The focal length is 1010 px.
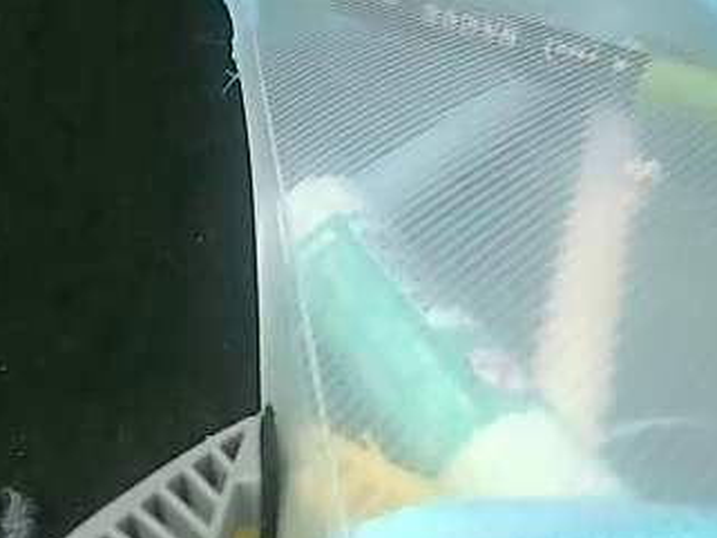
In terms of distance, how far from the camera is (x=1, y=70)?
270 mm

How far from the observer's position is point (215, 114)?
0.885 ft

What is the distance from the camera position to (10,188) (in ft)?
0.851

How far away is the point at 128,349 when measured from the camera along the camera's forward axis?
248mm

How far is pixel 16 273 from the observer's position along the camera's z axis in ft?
0.828

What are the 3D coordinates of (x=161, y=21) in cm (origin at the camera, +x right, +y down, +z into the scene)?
(-5.3, -6.7, 27.8)

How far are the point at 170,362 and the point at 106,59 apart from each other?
8.5 cm

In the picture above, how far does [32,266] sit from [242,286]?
0.052m

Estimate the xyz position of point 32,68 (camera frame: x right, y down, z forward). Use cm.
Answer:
(-8.5, -5.3, 27.1)

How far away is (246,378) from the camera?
0.811ft

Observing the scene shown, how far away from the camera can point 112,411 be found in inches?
9.54

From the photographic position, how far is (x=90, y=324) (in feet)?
0.817

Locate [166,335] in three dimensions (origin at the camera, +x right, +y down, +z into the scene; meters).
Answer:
(-0.047, 0.016, 0.249)

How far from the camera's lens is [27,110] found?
10.51 inches
